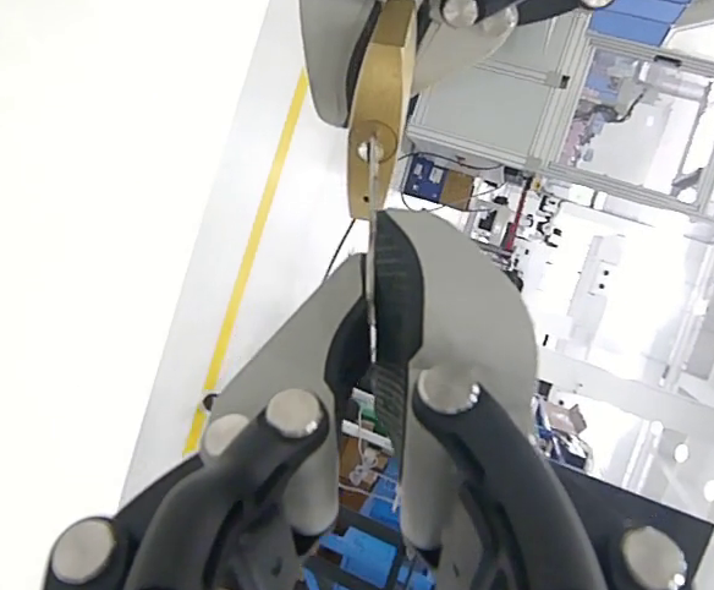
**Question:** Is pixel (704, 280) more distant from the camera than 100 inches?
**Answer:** yes

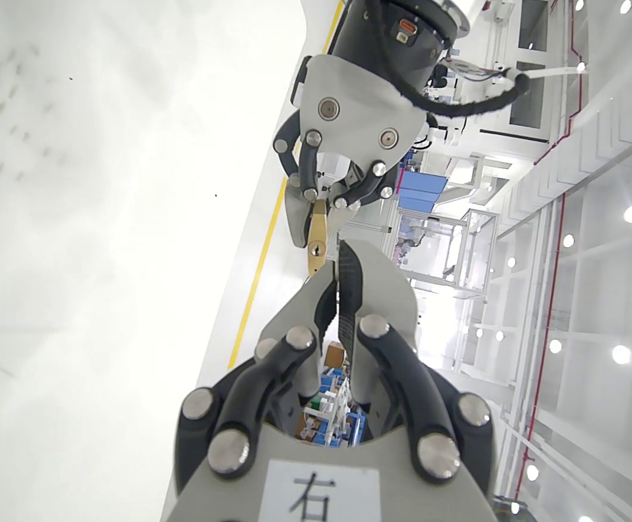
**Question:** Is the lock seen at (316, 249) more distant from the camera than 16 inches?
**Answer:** no

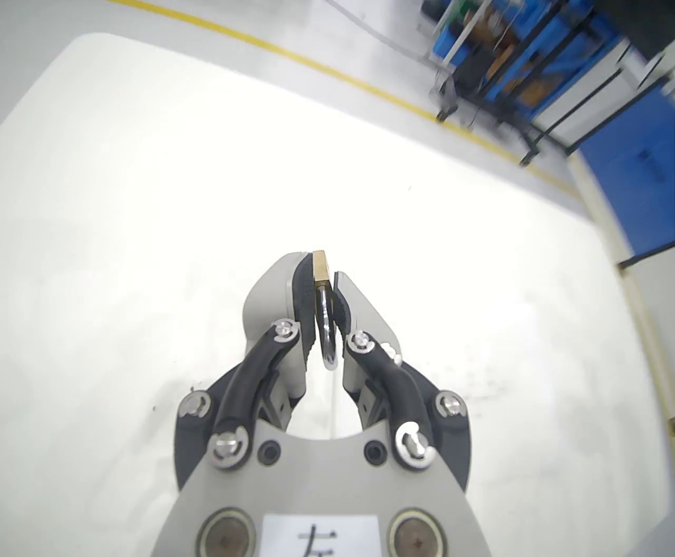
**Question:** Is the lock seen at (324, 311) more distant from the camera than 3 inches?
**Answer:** yes

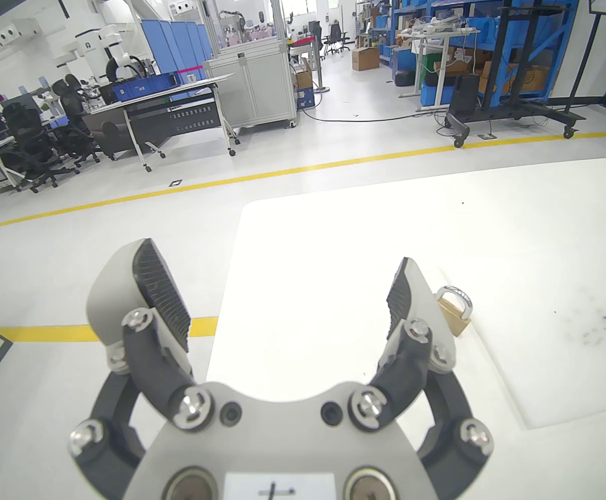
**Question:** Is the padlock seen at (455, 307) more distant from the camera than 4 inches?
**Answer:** yes

